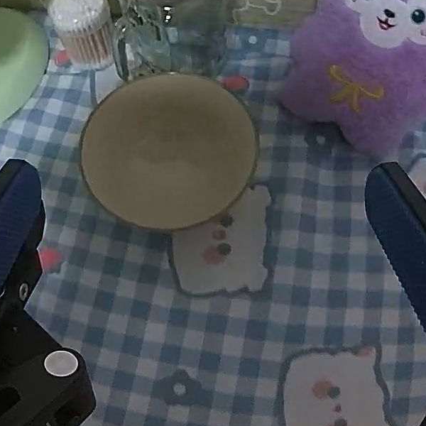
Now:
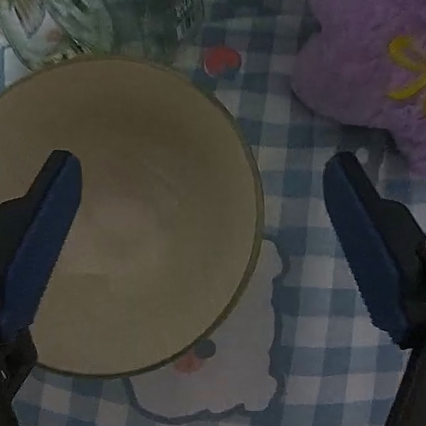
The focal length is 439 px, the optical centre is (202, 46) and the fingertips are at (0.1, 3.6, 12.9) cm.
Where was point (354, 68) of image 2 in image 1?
[312, 83]
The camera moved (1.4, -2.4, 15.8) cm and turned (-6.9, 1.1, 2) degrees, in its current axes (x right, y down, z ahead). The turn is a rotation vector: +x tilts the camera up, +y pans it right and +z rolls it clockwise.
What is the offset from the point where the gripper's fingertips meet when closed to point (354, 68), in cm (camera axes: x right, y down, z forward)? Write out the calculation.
In image 1: (312, 83)
Lens distortion: small
Without the rotation = (312, 83) rotated by (6.9, -1.1, -2) degrees = (303, 26)
Parallax in x = 303 - 354 = -51 px
Pixels from centre = 303 - 202 = 101 px
Depth = (focal length × move right - pixels from centre × move ahead) / parallax = (439 × 1.4 - 101 × 15.8) / (-51) = (614.6 - 1595.8) / (-51) = -981.2 / (-51) = 19.2 cm
Right of the camera ≈ 7.0 cm
Down from the camera ≈ 1.0 cm
From the fingertips = (right, down, depth) - fingertips = (7.0, 1.0, 19.2) - (0.1, 3.6, 12.9) = (6.9, -2.6, 6.3) cm
Between the fingers? no
